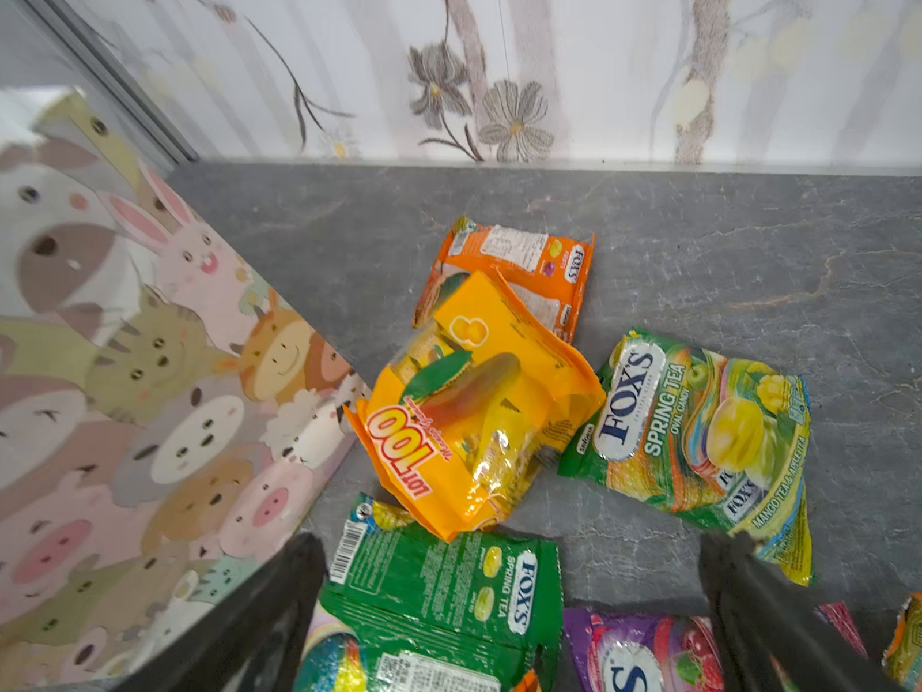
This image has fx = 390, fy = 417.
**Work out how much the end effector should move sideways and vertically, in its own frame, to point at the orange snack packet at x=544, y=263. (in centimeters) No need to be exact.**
The gripper should go 4 cm to the right and 3 cm down.

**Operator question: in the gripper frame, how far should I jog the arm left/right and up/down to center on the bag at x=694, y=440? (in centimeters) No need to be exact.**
The sideways and vertical offset from the gripper's axis to the bag at x=694, y=440 is 13 cm to the right and 9 cm down.

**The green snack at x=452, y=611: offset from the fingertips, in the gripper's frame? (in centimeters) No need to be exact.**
Measured from the fingertips in gripper coordinates, the green snack at x=452, y=611 lies 3 cm to the left, 17 cm down and 9 cm forward.

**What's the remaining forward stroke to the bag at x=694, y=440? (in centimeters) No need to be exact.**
14 cm in the pointing direction.

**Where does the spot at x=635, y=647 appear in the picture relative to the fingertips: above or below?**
The spot at x=635, y=647 appears below the fingertips in the picture.

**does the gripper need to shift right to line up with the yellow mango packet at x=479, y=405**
No.

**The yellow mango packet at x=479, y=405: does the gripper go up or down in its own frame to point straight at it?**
It's down in the gripper's frame.

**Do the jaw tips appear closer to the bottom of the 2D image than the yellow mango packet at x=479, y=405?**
Yes.

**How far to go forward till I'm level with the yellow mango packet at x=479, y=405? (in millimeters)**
Approx. 159 mm.

